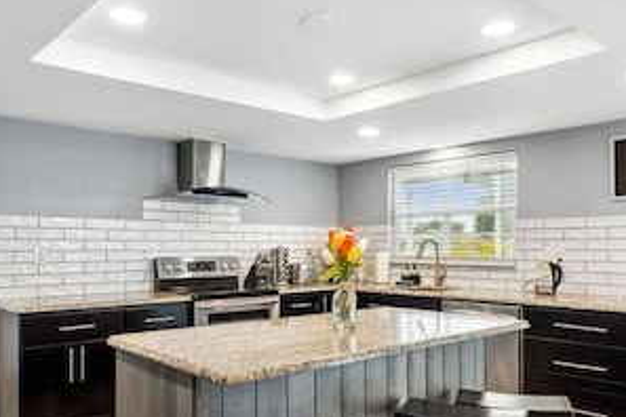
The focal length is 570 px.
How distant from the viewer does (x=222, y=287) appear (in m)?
4.85

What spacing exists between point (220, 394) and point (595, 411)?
106 inches

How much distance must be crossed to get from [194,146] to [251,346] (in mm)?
2904

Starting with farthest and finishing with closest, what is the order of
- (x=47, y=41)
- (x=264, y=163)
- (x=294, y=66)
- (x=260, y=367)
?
1. (x=264, y=163)
2. (x=294, y=66)
3. (x=47, y=41)
4. (x=260, y=367)

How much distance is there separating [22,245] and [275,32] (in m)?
2.39

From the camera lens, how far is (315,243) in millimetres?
5870

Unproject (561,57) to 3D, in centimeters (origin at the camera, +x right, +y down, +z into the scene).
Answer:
(120, -72, 280)

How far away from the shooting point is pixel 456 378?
104 inches

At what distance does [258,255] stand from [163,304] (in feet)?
4.87

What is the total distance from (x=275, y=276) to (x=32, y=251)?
2.05m

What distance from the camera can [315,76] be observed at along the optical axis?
3.59 m

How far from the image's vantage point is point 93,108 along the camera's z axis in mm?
3703

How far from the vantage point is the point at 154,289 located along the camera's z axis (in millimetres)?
4608

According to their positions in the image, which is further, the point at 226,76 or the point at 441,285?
the point at 441,285

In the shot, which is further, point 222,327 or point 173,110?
point 173,110

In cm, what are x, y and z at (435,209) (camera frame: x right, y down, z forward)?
(112, 3, 520)

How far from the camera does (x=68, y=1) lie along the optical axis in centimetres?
217

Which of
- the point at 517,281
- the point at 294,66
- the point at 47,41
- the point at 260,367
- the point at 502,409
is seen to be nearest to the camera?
the point at 260,367

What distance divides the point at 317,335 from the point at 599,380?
2172 mm

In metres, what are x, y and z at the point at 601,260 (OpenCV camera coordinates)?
(2.04, 0.37, 3.97)

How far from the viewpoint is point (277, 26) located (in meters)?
2.81

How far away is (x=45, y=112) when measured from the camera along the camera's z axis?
3.83 m

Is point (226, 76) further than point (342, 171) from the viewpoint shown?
No
